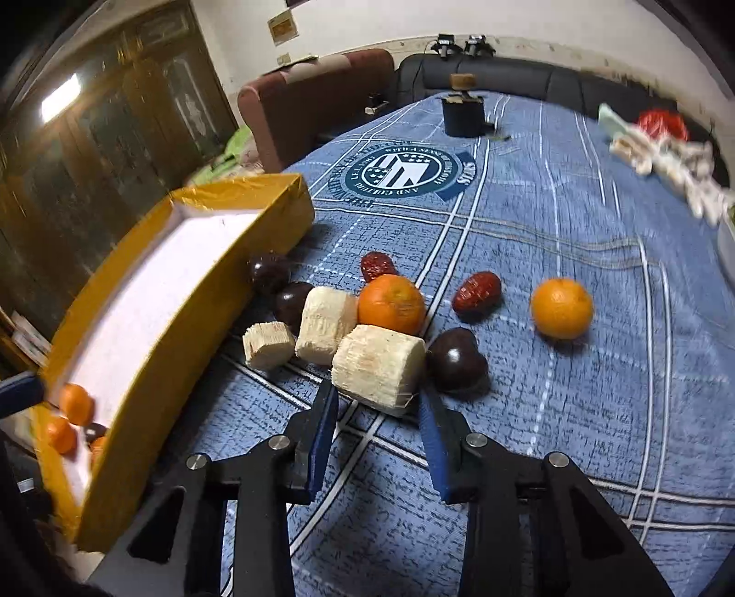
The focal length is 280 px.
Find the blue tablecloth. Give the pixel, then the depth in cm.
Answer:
(551,229), 17.7 cm

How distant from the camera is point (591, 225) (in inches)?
6.24

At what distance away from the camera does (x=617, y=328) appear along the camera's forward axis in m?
0.120

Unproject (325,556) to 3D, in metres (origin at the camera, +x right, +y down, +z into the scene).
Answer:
(-0.021, 0.102, 0.087)

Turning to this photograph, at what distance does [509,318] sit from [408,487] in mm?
100

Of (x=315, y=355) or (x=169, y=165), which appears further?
(x=169, y=165)

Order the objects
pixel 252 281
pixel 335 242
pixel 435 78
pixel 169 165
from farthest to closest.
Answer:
pixel 169 165, pixel 435 78, pixel 335 242, pixel 252 281

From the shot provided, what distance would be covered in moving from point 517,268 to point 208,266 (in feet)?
0.791

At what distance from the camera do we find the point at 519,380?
12.0 cm

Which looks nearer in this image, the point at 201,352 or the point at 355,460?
the point at 355,460

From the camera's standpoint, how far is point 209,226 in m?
0.263

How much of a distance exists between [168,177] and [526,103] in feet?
10.096

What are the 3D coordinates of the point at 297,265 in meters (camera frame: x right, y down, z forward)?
(-0.057, -0.038, 0.201)

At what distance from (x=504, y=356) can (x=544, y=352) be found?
0.023m

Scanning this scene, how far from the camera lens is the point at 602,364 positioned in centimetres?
11.2

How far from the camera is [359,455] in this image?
0.378ft

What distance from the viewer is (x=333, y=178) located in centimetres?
27.9

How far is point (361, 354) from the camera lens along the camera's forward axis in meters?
0.106

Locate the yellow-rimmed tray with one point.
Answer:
(184, 317)
